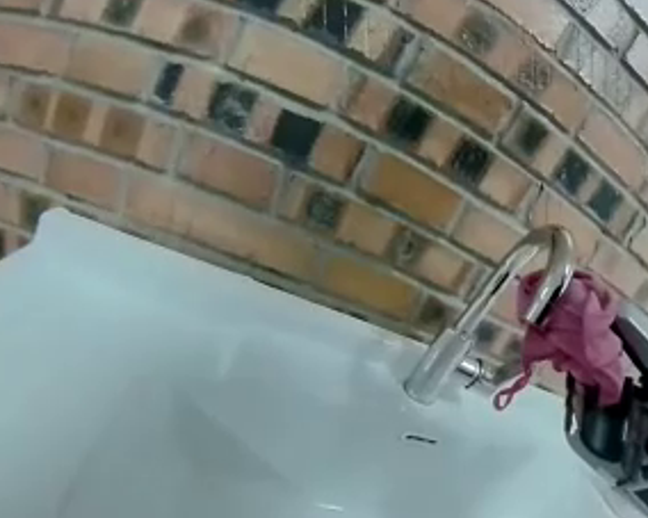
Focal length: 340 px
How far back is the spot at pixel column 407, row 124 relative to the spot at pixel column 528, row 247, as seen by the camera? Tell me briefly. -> The spot at pixel column 407, row 124 sits 7.2 cm further back.
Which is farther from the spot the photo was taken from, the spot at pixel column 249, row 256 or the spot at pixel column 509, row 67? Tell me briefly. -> I'd go with the spot at pixel column 249, row 256.
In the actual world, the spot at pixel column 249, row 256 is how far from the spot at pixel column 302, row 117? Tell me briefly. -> The distance is about 16.2 cm.
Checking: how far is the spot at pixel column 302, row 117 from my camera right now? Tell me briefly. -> It's 37.4 cm away.
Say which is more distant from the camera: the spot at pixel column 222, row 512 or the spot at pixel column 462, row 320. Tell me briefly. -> I'd go with the spot at pixel column 462, row 320.
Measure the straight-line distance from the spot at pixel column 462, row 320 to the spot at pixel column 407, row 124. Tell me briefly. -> About 22.1 cm apart.
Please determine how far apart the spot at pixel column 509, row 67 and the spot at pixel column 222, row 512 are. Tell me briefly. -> Roughly 52.2 cm.
